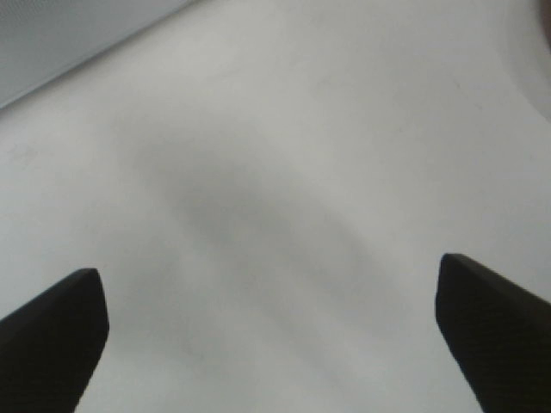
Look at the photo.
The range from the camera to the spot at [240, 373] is 23.9 cm.
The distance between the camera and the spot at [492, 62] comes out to 31.8 cm.
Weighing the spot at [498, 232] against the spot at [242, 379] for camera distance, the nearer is the spot at [242, 379].
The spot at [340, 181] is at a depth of 27.7 cm.
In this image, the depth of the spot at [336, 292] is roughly 26.0 cm.
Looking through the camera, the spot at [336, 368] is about 25.0 cm away.
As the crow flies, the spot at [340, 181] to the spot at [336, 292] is 7.0 cm.
